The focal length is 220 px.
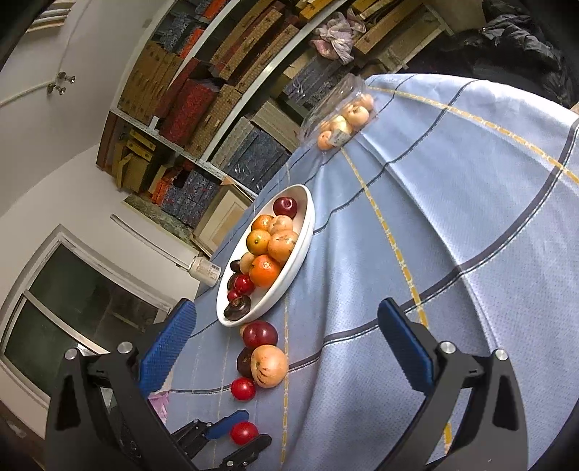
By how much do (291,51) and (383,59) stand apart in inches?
21.83

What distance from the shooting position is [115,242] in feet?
4.271

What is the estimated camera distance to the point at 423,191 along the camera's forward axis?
0.575ft

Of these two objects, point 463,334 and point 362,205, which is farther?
point 362,205

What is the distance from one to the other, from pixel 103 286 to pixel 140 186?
0.873m

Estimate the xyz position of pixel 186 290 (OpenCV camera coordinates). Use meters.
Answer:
(-0.750, 0.391, 1.523)

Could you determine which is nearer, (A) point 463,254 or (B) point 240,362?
(A) point 463,254

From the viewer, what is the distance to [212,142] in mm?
1283

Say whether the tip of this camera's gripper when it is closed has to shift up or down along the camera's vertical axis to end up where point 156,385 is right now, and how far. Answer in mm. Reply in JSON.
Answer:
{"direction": "down", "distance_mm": 20}

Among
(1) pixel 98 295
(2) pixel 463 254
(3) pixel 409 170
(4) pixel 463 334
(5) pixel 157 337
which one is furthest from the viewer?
(1) pixel 98 295

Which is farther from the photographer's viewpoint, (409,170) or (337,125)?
(337,125)

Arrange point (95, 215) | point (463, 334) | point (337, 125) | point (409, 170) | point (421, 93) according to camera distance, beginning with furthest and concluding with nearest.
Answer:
point (95, 215), point (337, 125), point (421, 93), point (409, 170), point (463, 334)

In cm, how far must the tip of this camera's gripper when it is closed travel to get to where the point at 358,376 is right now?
8.6

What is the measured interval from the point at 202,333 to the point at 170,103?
4.091ft

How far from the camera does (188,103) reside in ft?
3.392

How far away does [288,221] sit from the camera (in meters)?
0.337

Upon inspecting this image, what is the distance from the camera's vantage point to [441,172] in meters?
0.163

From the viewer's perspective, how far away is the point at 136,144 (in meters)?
1.340

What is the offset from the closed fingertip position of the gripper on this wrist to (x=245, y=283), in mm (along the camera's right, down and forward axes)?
(-66, 34, 213)

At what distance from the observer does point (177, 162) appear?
1.715m

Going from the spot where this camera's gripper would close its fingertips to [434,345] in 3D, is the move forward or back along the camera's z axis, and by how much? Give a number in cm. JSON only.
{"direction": "back", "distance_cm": 6.5}

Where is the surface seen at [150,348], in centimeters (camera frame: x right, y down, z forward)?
(-5.1, 4.2, 6.5)

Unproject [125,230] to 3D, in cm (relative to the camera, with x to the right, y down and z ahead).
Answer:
(-124.7, -5.7, 139.9)

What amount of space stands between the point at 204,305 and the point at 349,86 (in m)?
0.630

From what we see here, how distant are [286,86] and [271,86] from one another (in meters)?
0.144

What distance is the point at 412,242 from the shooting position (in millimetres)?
162

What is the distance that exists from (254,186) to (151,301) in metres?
1.133
